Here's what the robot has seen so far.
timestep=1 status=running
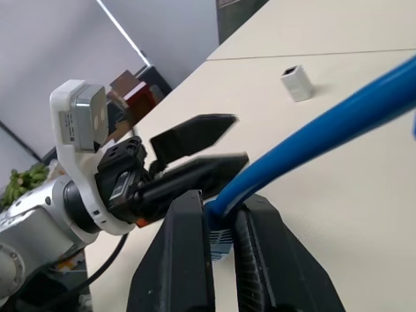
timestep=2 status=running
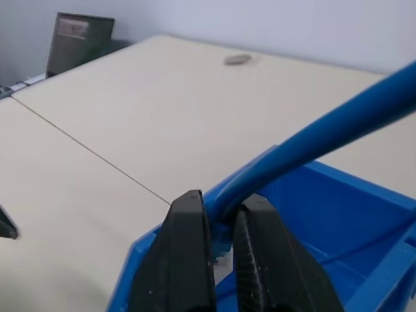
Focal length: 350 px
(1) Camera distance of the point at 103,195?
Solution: roughly 39.1 cm
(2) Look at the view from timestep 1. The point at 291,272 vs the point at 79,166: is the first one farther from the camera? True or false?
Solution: false
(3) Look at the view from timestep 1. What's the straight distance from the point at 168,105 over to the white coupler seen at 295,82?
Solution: roughly 34.0 cm
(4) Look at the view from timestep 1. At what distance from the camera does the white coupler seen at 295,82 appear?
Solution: roughly 36.8 cm
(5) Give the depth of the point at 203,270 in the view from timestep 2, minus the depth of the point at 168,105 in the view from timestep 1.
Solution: -60.2 cm
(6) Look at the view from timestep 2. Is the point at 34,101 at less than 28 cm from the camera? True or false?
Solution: false
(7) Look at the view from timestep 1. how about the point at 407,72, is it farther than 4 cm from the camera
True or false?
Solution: true
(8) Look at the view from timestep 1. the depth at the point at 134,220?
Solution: roughly 23.6 cm
